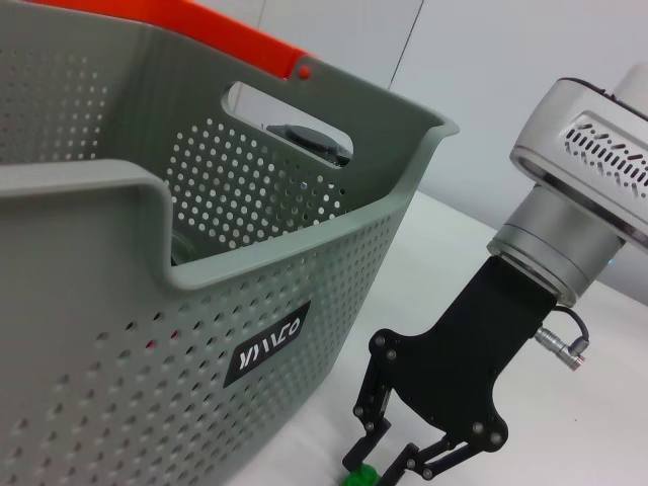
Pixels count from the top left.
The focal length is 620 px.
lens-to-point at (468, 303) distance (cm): 29.7
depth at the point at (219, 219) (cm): 47.5
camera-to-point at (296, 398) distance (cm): 34.9
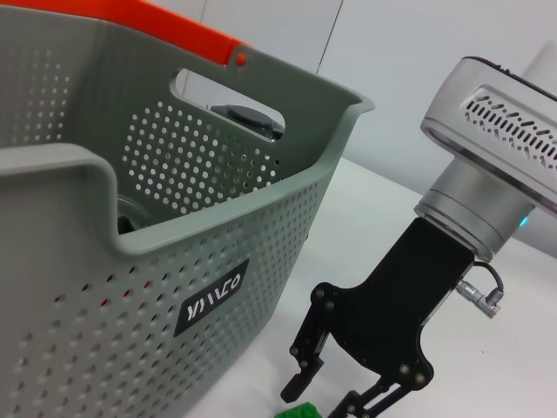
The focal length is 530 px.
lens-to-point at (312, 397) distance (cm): 36.3
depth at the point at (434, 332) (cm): 49.8
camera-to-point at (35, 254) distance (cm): 14.3
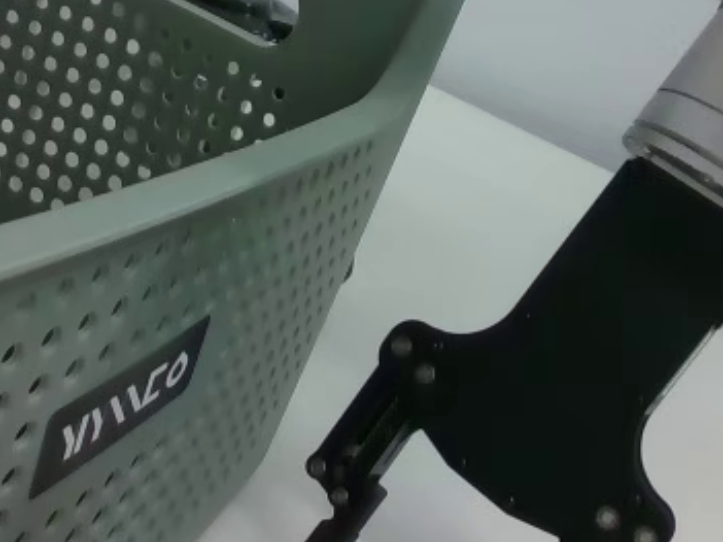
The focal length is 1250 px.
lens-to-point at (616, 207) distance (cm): 30.1
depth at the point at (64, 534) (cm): 26.1
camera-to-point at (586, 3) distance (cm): 92.7
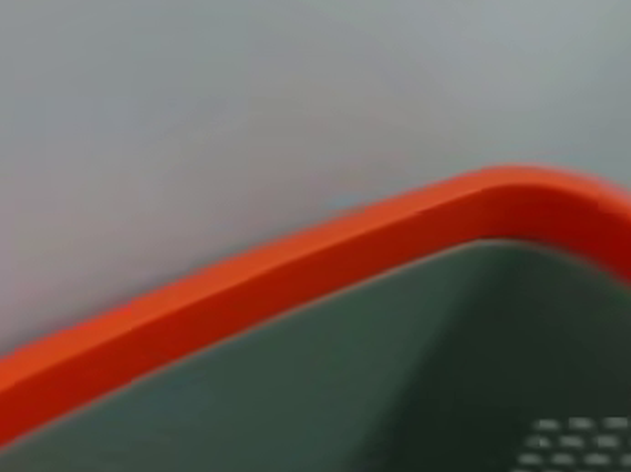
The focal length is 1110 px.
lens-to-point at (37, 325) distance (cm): 30.5
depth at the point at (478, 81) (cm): 38.0
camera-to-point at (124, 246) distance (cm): 31.0
